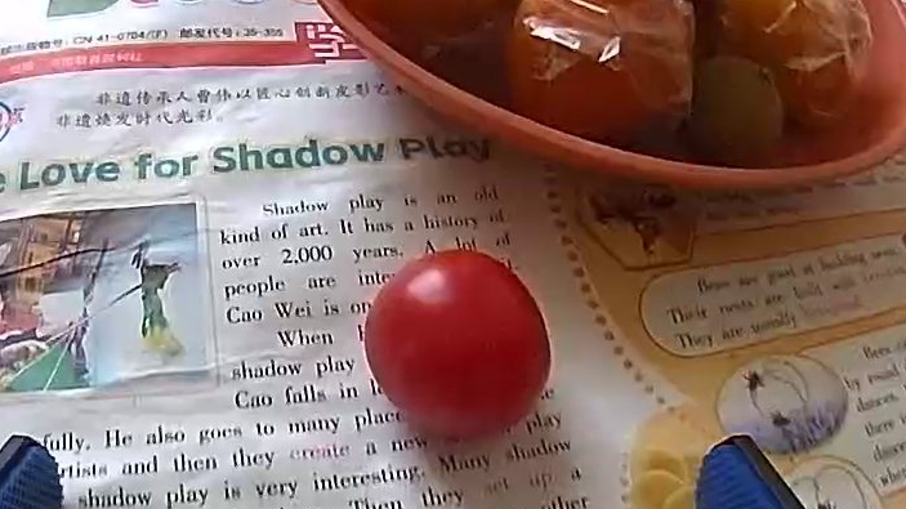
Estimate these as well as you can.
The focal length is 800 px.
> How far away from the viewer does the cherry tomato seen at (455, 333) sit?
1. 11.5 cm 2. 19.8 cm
1
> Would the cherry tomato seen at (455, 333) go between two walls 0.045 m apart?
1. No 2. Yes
2
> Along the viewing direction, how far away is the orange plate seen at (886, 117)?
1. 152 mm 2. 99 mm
1
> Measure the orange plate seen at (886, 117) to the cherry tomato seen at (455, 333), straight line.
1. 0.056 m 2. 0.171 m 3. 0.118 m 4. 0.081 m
3
